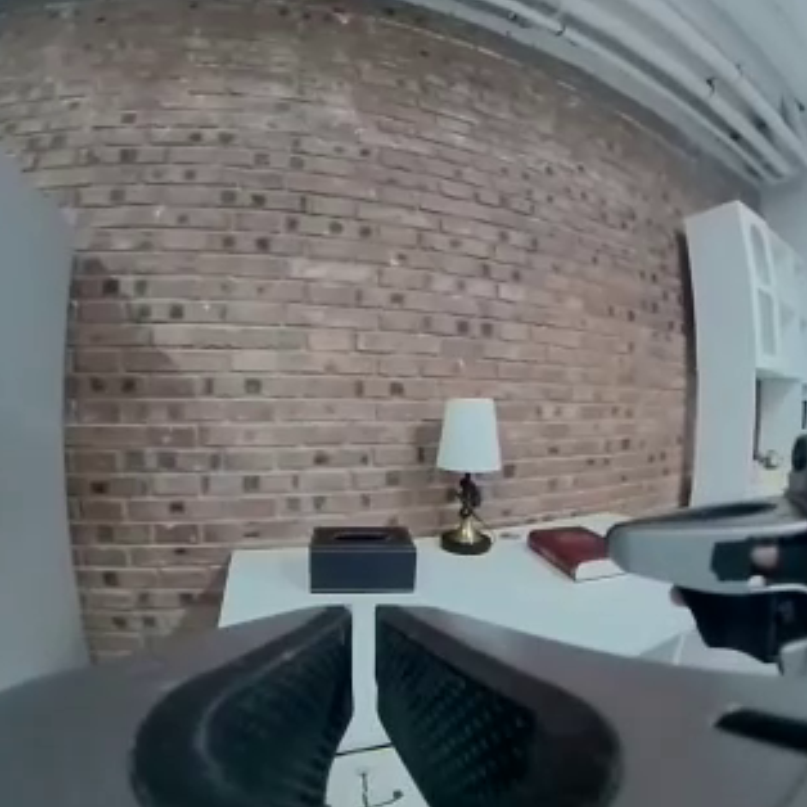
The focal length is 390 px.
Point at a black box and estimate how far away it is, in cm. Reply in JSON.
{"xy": [343, 556], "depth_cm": 68.3}
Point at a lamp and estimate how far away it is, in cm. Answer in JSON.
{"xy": [469, 448], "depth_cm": 86.5}
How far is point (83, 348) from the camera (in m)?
0.791
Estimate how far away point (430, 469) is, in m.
1.016
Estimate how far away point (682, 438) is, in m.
1.312
